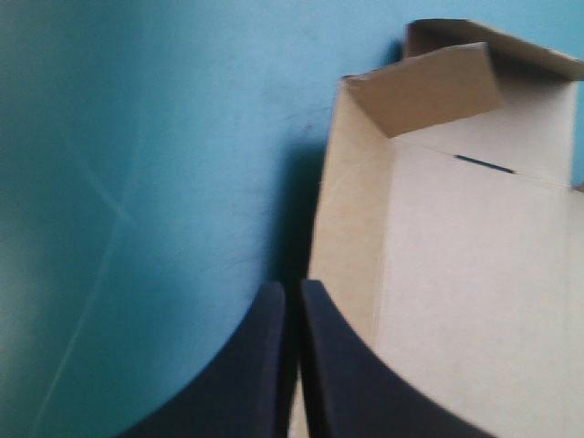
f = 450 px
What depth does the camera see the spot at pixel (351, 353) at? 8.2 centimeters
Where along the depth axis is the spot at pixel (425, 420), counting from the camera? 6.1 centimeters
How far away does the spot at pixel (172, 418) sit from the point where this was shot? 6.3 centimeters
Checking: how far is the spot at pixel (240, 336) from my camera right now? 8.9 centimeters
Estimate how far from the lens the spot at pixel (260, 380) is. 7.3 centimeters
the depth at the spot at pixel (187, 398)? 6.9 centimeters
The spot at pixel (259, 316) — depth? 9.7 centimeters
